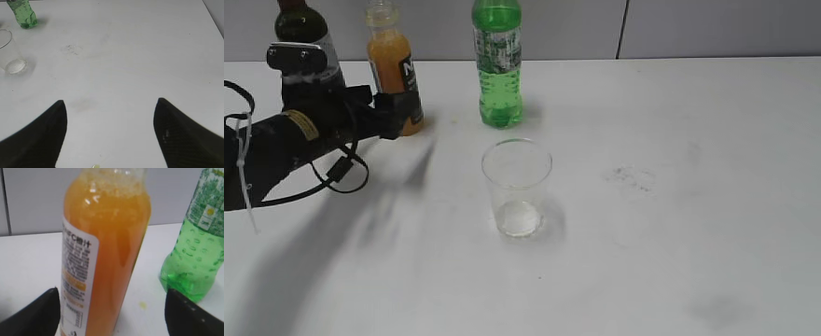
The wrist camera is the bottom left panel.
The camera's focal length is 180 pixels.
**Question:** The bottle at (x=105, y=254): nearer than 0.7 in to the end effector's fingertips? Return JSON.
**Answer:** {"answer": false}

